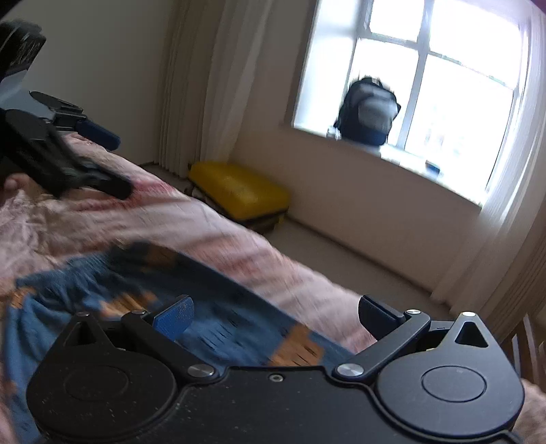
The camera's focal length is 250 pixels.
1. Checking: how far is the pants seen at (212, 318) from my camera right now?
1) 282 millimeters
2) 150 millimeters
1) 282 millimeters
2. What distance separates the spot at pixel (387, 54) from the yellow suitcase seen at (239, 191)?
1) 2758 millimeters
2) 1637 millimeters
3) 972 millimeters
2) 1637 millimeters
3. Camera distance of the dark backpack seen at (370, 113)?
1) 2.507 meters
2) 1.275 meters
2) 1.275 meters
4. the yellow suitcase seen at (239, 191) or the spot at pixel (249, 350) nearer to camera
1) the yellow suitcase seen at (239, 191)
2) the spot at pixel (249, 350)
2) the spot at pixel (249, 350)
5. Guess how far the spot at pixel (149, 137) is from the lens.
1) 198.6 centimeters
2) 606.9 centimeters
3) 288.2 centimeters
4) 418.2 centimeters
1) 198.6 centimeters
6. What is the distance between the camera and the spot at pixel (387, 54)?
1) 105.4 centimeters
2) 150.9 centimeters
2) 150.9 centimeters
